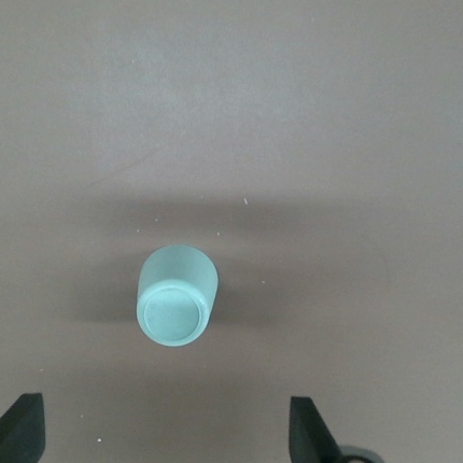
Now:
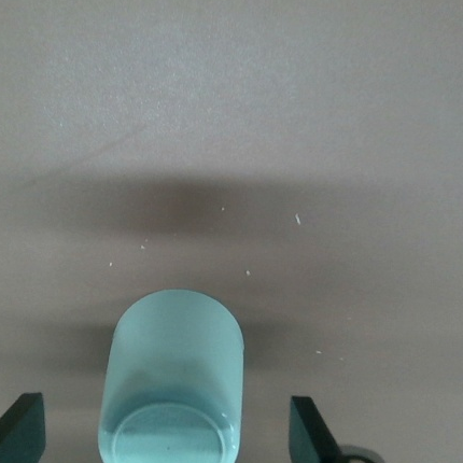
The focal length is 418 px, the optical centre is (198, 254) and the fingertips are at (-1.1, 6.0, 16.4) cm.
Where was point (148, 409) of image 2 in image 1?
[160, 289]
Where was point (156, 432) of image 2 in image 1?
[166, 305]
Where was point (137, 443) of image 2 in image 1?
[156, 311]
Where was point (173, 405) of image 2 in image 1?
[173, 286]
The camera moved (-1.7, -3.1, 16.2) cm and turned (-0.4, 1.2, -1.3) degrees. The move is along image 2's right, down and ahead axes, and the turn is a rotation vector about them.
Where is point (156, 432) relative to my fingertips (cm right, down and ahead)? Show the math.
Same point in image 1: (166, 305)
Lens distortion: small
Without the rotation = (166, 305) rotated by (0.4, -1.2, 1.3) degrees = (156, 301)
Parallax in y = 301 - 432 = -131 px
Pixels from centre = 301 - 254 = 47 px
Depth = (focal length * move down - pixels from centre * move ahead) / parallax = (418 * (-3.1) - 47 * 16.2) / (-131) = (-1295.8 - 761.4) / (-131) = -2057.2 / (-131) = 15.7 cm
Right of the camera = (x - centre x) * depth / focal length = (156 - 198) * 15.7 / 418 = -1.6 cm
Down from the camera = (y - centre y) * depth / focal length = (432 - 254) * 15.7 / 418 = 6.7 cm
From the fingertips = (right, down, depth) - fingertips = (-1.6, 6.7, 15.7) - (-1.1, 6.0, 16.4) = (-0.5, 0.7, -0.7) cm
If I closed now, would that point be between the fingertips? yes
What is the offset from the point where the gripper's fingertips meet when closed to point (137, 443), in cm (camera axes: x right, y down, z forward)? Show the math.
Same point in image 1: (156, 311)
Lens distortion: small
Without the rotation = (156, 311) rotated by (0.4, -1.2, 1.3) degrees = (146, 307)
Parallax in y = 307 - 443 = -136 px
Pixels from centre = 307 - 254 = 53 px
Depth = (focal length * move down - pixels from centre * move ahead) / parallax = (418 * (-3.1) - 53 * 16.2) / (-136) = (-1295.8 - 858.6) / (-136) = -2154.4 / (-136) = 15.8 cm
Right of the camera = (x - centre x) * depth / focal length = (137 - 198) * 15.8 / 418 = -2.3 cm
Down from the camera = (y - centre y) * depth / focal length = (443 - 254) * 15.8 / 418 = 7.1 cm
From the fingertips = (right, down, depth) - fingertips = (-2.3, 7.1, 15.8) - (-1.1, 6.0, 16.4) = (-1.2, 1.1, -0.6) cm
If I closed now, would that point be between the fingertips? maybe
